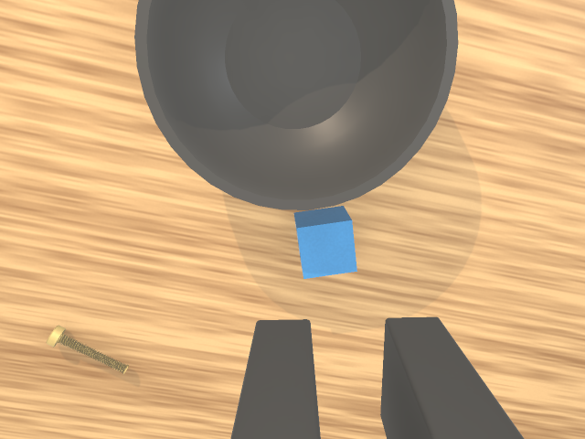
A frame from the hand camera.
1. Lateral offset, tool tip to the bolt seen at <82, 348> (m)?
left: 0.089 meters
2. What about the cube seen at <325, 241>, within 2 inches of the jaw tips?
no
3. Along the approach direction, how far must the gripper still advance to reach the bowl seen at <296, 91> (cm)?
8.1 centimeters
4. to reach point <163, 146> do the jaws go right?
no
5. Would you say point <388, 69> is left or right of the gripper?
right
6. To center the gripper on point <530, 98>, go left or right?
right
